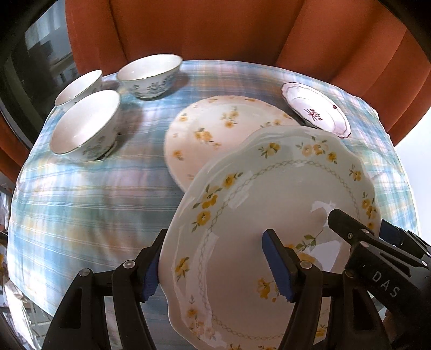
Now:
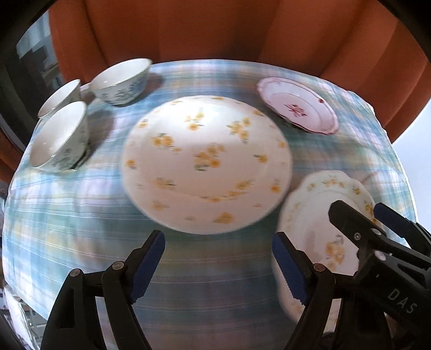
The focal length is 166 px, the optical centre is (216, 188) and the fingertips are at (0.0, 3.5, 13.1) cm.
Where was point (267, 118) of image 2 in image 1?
[294, 121]
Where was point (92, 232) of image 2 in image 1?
[127, 224]
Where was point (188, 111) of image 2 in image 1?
[223, 110]
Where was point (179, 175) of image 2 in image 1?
[223, 168]
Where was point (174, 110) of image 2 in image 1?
[211, 107]
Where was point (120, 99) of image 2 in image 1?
[151, 92]
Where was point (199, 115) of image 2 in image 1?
[233, 114]
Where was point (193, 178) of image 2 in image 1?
[236, 171]
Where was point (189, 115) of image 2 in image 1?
[225, 113]
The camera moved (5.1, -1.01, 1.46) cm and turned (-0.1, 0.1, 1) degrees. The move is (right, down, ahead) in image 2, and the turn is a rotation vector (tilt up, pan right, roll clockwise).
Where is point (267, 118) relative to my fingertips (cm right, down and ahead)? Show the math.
Same point in image 1: (294, 121)
Lens distortion: too large to triangulate
Depth ≈ 21.7 cm
Right of the camera ≈ 7.4 cm
Down from the camera ≈ -10.1 cm
Offset = (right, down, depth) - fingertips = (7.4, -10.1, 21.7) - (0.0, 3.5, 13.1) = (7.4, -13.6, 8.6) cm
If I closed now, would that point be between the fingertips? no
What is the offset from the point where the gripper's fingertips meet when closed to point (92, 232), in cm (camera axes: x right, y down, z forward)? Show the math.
Same point in image 1: (127, 224)
Lens distortion: too large to triangulate
Depth ≈ 16.3 cm
Right of the camera ≈ -15.9 cm
Down from the camera ≈ 5.6 cm
Offset = (right, down, depth) - fingertips = (-15.9, 5.6, 16.3) - (0.0, 3.5, 13.1) = (-15.9, 2.1, 3.2) cm
If I closed now, would that point be between the fingertips? no
